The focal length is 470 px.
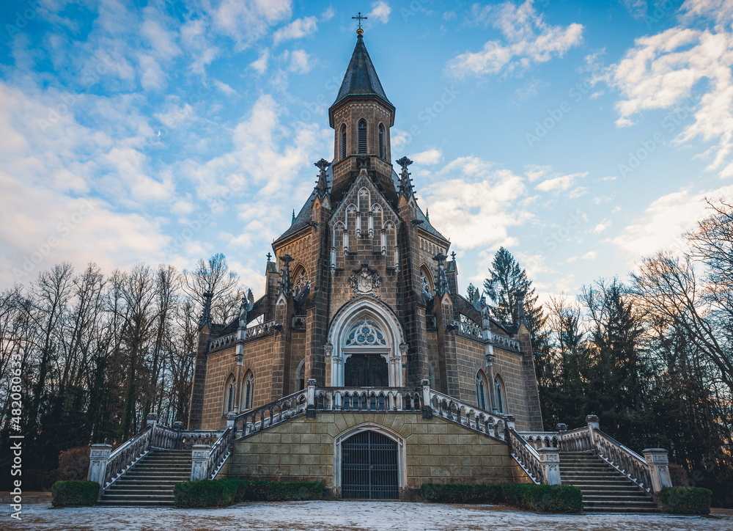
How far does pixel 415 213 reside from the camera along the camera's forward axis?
23.4 m

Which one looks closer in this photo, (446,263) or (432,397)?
(432,397)

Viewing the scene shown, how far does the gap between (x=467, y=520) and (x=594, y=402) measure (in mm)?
24101

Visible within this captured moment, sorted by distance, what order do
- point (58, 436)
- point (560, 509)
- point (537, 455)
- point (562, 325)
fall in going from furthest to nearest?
point (562, 325) > point (58, 436) > point (537, 455) > point (560, 509)

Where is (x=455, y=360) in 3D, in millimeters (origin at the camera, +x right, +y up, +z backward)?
(4036, -4301, -21250)

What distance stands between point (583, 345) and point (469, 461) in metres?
26.1

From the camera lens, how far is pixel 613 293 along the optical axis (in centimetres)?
3659

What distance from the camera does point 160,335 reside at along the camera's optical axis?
34.2 meters

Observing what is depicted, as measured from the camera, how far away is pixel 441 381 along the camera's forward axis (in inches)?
829

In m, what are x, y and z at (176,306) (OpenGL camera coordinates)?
(-14.84, -3.23, -36.59)

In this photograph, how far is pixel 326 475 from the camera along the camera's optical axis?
15734mm

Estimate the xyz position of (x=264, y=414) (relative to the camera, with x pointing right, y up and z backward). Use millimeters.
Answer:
(-4140, -6083, -19125)

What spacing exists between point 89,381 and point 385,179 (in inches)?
897

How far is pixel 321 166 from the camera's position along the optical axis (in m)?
24.7

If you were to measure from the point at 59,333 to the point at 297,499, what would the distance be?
82.2ft

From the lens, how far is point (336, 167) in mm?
27906

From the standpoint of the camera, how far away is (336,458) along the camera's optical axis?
52.6 feet

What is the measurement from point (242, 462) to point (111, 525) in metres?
7.21

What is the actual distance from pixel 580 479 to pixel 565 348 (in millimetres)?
26894

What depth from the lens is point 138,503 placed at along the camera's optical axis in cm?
1320

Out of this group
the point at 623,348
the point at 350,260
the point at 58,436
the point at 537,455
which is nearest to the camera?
the point at 537,455

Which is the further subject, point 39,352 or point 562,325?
point 562,325

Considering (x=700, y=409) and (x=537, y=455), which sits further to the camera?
(x=700, y=409)
